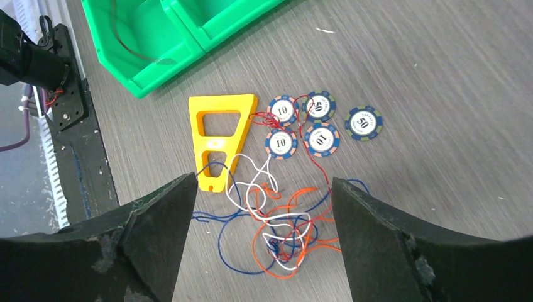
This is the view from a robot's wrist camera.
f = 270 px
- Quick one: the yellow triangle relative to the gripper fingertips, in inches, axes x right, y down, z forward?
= (-2.3, -3.1, 8.0)
